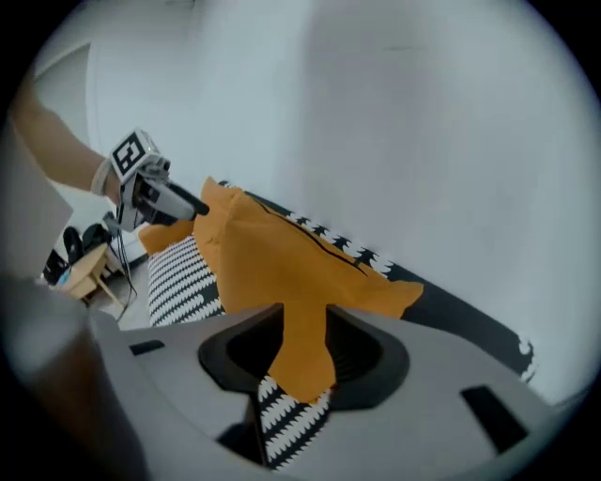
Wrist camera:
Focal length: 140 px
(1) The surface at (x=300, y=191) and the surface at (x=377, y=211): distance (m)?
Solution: 0.215 meters
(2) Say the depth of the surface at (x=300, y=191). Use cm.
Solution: 38.6 centimeters
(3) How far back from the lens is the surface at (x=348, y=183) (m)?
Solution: 0.273 meters
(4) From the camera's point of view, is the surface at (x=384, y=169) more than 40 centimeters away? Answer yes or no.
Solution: No
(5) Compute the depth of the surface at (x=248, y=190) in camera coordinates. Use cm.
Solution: 61.8 centimeters
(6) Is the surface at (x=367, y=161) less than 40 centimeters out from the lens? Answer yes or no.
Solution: Yes
